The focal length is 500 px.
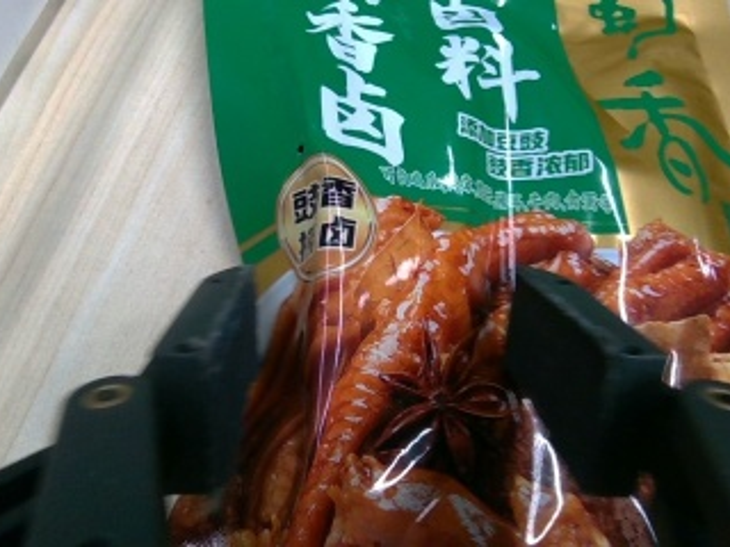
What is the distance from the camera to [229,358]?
0.240 ft

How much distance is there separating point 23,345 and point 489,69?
130 millimetres

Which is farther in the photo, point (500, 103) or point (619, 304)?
point (500, 103)

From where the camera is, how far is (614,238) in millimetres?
115

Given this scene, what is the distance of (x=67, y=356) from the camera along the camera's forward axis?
0.339ft

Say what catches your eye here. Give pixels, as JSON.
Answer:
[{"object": "glossy film", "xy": [450, 126]}]

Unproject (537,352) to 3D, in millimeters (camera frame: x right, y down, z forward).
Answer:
(28, 13, 82)

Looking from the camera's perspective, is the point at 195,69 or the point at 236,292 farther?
the point at 195,69

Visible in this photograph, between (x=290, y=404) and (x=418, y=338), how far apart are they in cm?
2.7

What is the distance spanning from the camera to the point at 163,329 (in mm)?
108

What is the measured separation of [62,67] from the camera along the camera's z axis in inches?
5.12

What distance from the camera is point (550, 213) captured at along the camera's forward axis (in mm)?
116

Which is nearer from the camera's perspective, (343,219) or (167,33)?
(343,219)

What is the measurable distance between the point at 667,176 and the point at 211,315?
115 millimetres

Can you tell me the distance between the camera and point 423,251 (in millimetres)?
103

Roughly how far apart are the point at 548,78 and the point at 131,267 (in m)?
0.117

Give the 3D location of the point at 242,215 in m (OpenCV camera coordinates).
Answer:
(-0.029, -0.014, 0.115)

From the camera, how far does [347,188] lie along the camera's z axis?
0.348ft
